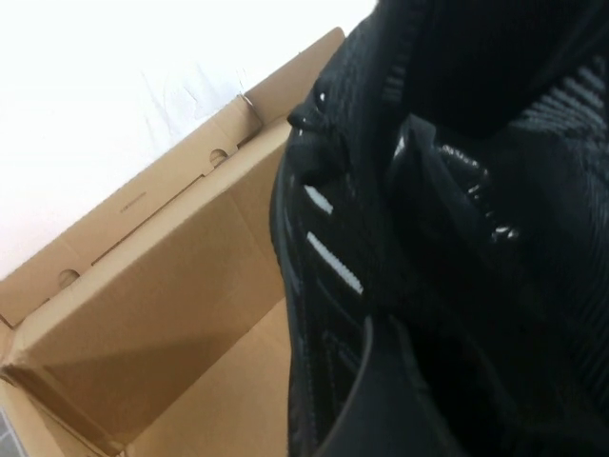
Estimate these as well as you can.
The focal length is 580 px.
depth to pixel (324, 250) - 13 centimetres
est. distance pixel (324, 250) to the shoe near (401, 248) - 2 centimetres
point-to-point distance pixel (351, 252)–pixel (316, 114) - 3 centimetres
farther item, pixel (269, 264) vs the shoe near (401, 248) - Pixel (269, 264)
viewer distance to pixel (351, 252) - 12 centimetres
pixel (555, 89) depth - 11 centimetres
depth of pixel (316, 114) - 13 centimetres
